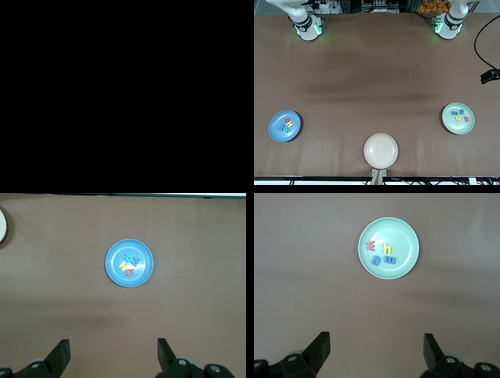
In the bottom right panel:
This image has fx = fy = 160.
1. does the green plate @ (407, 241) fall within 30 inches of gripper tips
Yes
